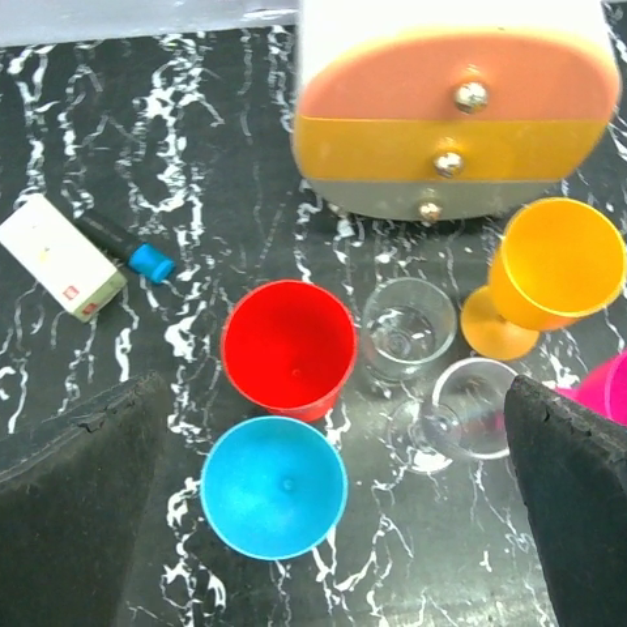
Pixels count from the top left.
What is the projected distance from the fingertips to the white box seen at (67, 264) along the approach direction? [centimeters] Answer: 27.5 centimeters
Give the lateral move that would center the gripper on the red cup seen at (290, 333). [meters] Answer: left 0.037 meters
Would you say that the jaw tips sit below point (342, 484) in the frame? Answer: no
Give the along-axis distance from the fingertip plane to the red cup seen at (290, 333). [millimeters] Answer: 177 millimeters
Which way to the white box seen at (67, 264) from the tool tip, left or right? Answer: left
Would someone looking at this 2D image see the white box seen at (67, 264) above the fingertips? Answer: yes
